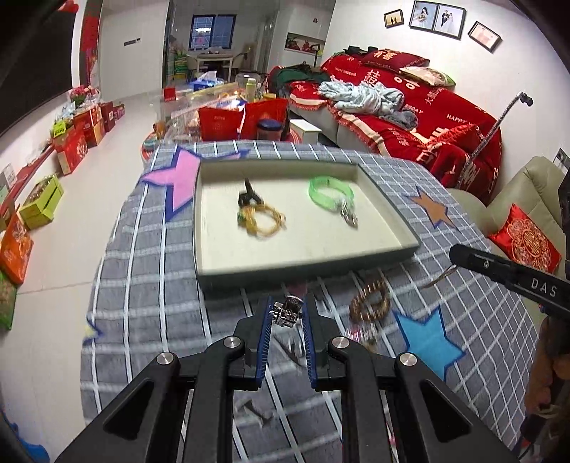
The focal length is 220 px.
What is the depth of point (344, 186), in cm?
35.7
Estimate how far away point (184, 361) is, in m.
0.068
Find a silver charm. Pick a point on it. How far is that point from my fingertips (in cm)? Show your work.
Where the fingertips would meet: pixel (287, 301), depth ~ 13.1 cm
Silver charm: pixel (285, 314), depth ~ 12.6 cm
Forward = object depth - fingertip depth = 12.6 - 13.1 = -0.5 cm
Right of the fingertips ~ -0.1 cm
Down from the fingertips ~ 0.7 cm
Total distance = sqrt(forward**2 + right**2 + down**2) = sqrt((-0.5)**2 + (-0.1)**2 + 0.7**2) = 0.9 cm
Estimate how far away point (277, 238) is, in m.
0.270
